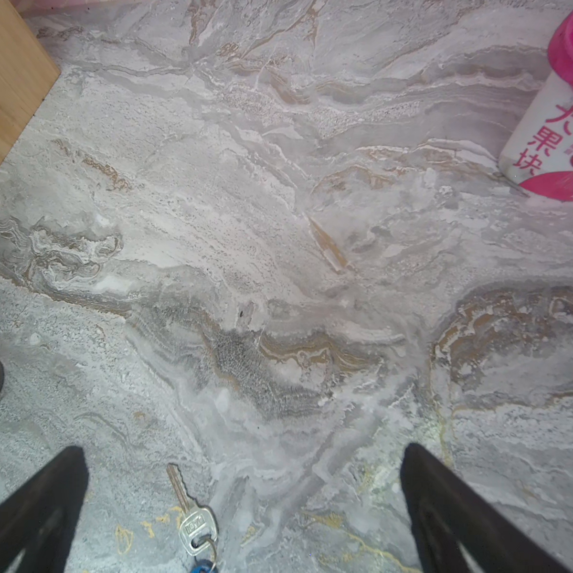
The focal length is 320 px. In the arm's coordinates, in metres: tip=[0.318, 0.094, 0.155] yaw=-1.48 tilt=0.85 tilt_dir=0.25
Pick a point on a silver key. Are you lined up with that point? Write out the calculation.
Silver key: at (197, 530)
Spot straight below the gripper: (273, 433)
Error right in the image ≈ -0.054 m
Error up in the image ≈ -0.056 m
Image right, in the arm's axes = (cos(yaw), sin(yaw)) = (cos(-1.48), sin(-1.48)) = (0.091, -0.996)
Image up, in the arm's axes = (-sin(yaw), cos(yaw)) = (0.996, 0.091)
Move = error right · image right + error up · image up = -0.054 · (0.091, -0.996) + (-0.056) · (0.996, 0.091) = (-0.061, 0.049) m
Target = tip + move = (0.318, 0.094) + (-0.061, 0.049) = (0.257, 0.143) m
Distance to move = √((-0.061)² + 0.049²) = 0.078 m
Lined up (within 0.02 m)? 0.078 ≥ 0.02, so no
